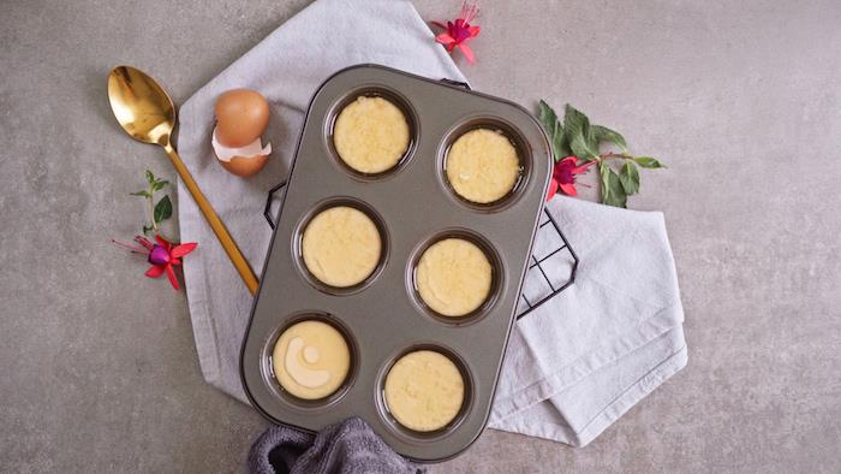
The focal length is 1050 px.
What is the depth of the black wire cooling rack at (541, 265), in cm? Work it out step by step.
Endpoints: (270, 228), (577, 257)
Physical size ≈ 25.4 cm
Apparent size = √((577 − 270)² + (257 − 228)²) = 308 px
Distance = focal length × physical size / apparent size = 1050 × 25.4 / 308 = 86.6 cm
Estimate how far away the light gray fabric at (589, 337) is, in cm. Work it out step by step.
Endpoints: (636, 209), (577, 447)
Physical size ≈ 20.1 cm
Apparent size = √((636 − 577)² + (447 − 209)²) = 245 px
Distance = focal length × physical size / apparent size = 1050 × 20.1 / 245 = 86.1 cm
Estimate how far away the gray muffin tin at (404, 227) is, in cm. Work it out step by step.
Endpoints: (412, 74), (315, 431)
Physical size ≈ 26.8 cm
Apparent size = √((412 − 315)² + (431 − 74)²) = 370 px
Distance = focal length × physical size / apparent size = 1050 × 26.8 / 370 = 76.1 cm
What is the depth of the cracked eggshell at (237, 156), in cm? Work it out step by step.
Endpoints: (211, 141), (271, 154)
Physical size ≈ 4.9 cm
Apparent size = √((271 − 211)² + (154 − 141)²) = 61 px
Distance = focal length × physical size / apparent size = 1050 × 4.9 / 61 = 84.3 cm
